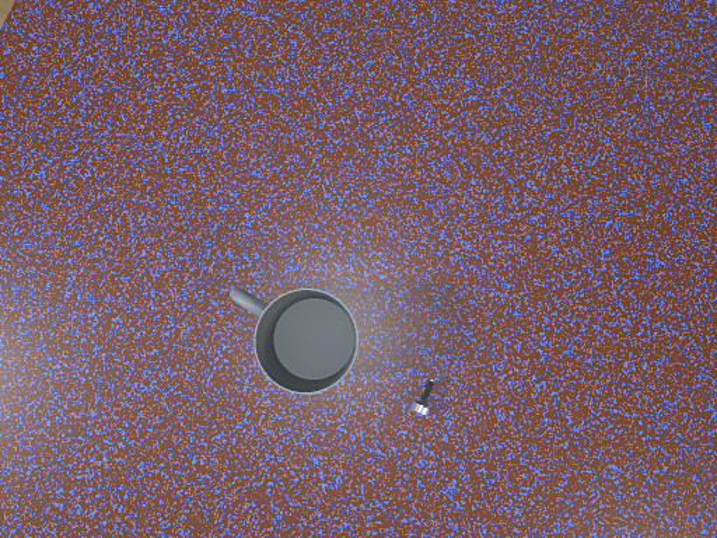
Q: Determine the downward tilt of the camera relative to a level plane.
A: 83°
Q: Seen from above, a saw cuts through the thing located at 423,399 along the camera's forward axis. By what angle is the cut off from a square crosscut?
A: 66°
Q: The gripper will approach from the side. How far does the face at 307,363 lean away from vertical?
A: 90°
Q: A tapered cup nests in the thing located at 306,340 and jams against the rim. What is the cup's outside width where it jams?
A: 7.3 centimeters
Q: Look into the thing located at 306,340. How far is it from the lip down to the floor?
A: 6.1 centimeters
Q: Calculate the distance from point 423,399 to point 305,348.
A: 10.7 centimeters
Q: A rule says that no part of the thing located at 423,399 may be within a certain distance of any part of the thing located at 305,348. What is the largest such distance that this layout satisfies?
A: 6.1 centimeters
